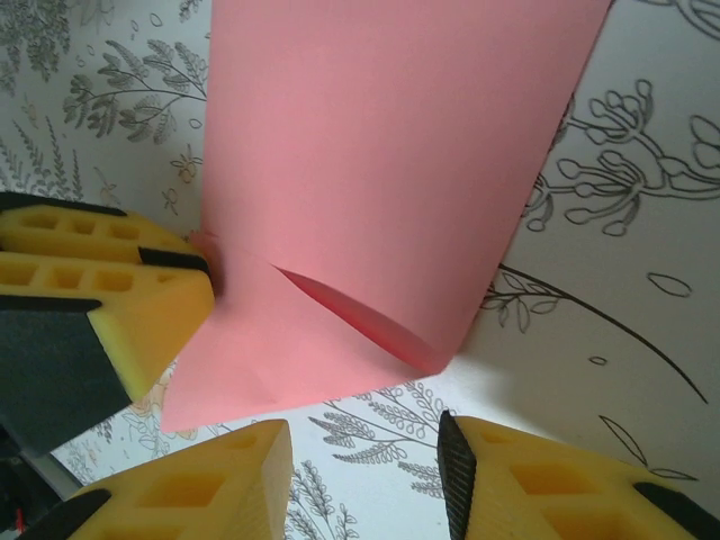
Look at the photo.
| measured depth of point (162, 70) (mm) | 148 |
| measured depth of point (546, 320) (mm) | 91 |
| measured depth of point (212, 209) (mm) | 147 |
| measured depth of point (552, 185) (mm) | 85 |
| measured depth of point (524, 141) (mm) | 86 |
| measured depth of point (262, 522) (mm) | 67 |
